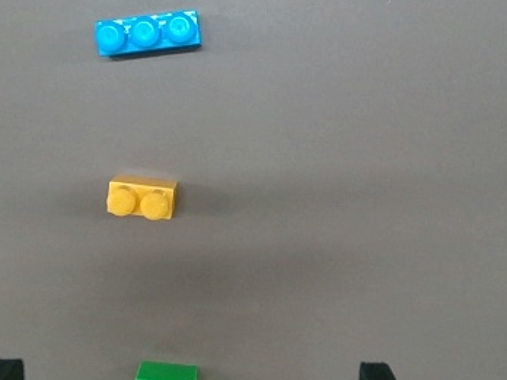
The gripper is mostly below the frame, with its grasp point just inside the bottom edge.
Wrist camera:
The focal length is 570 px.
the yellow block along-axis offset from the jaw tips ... 0.38 m.
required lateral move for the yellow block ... Left.
